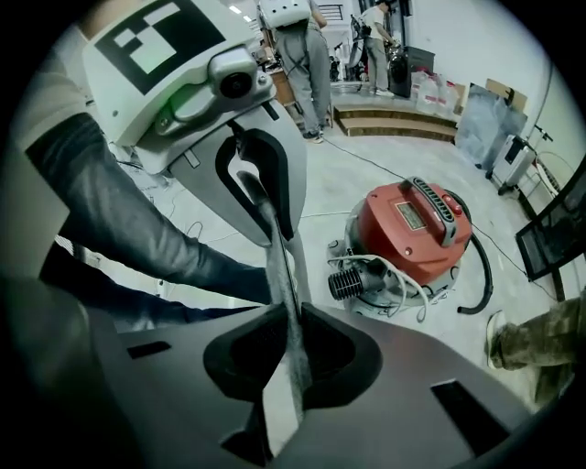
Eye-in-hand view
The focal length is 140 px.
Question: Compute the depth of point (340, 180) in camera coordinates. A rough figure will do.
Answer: 90 centimetres.

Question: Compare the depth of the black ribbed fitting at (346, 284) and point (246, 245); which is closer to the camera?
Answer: The black ribbed fitting at (346, 284).

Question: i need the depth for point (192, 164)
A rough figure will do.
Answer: 8 centimetres.

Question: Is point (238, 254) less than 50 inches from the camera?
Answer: Yes.

